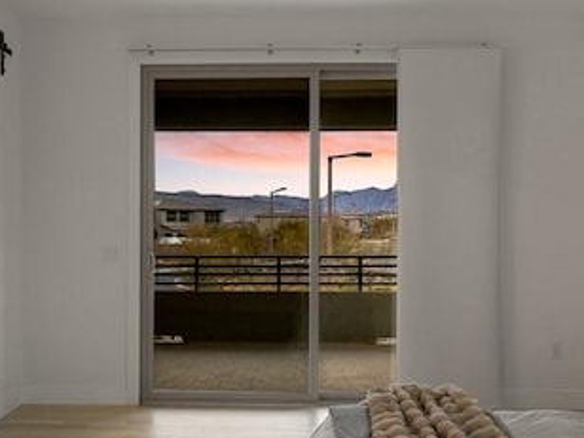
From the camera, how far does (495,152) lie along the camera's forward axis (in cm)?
490

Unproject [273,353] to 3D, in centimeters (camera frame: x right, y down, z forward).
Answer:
(-13, 98, 523)

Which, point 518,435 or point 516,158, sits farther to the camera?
point 516,158

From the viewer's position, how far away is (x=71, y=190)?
4974mm

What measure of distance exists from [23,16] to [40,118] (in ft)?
2.30

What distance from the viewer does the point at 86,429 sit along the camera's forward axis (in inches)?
169

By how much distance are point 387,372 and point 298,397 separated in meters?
0.67

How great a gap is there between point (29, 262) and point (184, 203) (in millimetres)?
1157

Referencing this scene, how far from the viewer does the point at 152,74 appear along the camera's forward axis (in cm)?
505

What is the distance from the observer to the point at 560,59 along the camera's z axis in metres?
4.99

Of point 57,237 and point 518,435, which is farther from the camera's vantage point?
point 57,237

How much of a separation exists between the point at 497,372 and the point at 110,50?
3433 mm

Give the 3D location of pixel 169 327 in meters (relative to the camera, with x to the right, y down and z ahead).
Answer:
(-0.89, 0.78, 5.16)

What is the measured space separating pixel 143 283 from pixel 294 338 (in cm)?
115

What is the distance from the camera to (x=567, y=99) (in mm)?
4986

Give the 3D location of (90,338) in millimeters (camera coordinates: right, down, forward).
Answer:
(-1409, 833, 4954)

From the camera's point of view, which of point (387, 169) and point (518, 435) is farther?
point (387, 169)

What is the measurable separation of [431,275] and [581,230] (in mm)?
1077

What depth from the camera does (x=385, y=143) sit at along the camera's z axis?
5114mm

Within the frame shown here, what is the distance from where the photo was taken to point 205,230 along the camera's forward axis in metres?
5.13

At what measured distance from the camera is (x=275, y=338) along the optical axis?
5213mm
